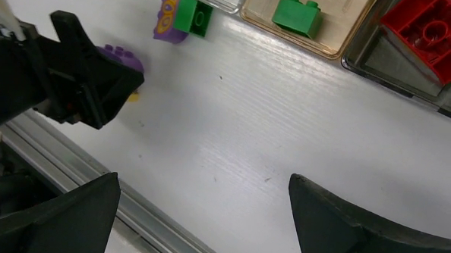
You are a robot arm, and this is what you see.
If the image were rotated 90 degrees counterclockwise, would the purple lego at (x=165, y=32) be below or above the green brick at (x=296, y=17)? below
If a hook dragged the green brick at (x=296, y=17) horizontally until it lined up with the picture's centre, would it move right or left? left
